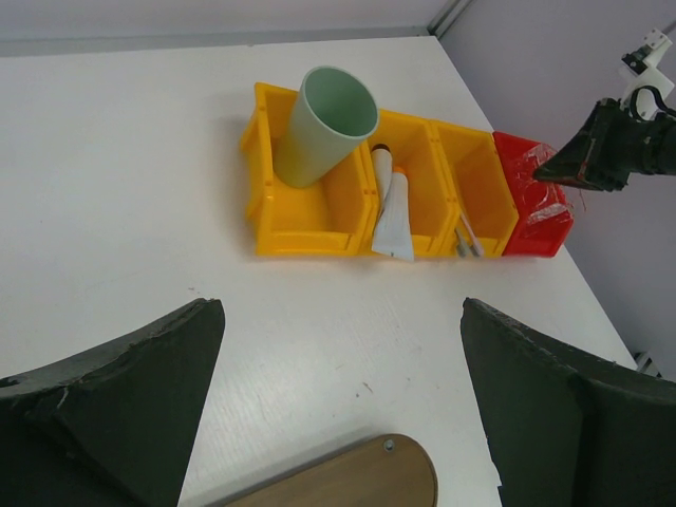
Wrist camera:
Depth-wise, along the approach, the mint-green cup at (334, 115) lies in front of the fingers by 34.1 centimetres.
